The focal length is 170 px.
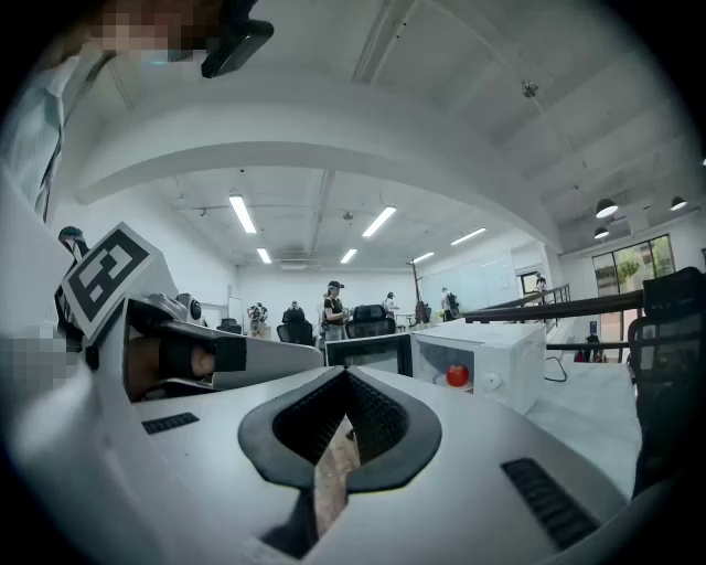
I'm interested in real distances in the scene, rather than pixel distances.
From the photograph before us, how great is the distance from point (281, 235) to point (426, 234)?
4.354 metres

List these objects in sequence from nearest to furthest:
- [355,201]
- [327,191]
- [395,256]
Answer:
[327,191]
[355,201]
[395,256]

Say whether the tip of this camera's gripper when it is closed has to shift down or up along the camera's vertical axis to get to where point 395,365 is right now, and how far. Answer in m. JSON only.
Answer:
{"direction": "down", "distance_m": 0.297}

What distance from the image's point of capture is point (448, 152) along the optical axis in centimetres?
133.9

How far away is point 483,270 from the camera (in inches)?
165.52

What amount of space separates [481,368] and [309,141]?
1454 millimetres

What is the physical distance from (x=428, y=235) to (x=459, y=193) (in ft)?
12.379

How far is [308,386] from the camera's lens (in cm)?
7.6

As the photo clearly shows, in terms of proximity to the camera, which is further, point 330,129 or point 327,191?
point 327,191

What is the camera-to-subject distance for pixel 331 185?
2.891 m

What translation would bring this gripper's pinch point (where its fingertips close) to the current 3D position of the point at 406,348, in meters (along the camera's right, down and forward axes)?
(0.243, 0.218, 0.560)

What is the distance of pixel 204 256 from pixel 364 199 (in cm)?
432.9

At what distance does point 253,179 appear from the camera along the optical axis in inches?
93.49

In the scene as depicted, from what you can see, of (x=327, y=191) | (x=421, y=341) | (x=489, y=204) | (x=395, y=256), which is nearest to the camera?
(x=421, y=341)

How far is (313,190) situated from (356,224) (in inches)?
66.64

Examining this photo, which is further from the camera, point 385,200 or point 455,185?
point 385,200

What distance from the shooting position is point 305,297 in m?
5.539

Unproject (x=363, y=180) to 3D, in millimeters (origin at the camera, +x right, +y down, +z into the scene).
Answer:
(234, -1981, 2866)

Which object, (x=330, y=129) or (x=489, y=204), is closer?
(x=330, y=129)

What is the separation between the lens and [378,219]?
326.6 centimetres

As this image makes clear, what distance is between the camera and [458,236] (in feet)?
15.577

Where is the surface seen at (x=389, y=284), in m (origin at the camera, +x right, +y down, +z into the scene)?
(1.383, -0.013, 5.848)

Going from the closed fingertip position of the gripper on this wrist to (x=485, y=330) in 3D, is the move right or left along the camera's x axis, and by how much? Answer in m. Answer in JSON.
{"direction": "right", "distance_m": 0.479}

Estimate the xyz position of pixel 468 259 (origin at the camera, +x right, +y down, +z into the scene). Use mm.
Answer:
(3711, -783, 4631)

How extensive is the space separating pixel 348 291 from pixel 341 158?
15.495ft

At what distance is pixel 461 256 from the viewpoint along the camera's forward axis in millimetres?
4828

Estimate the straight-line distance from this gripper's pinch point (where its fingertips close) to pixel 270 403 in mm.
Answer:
55
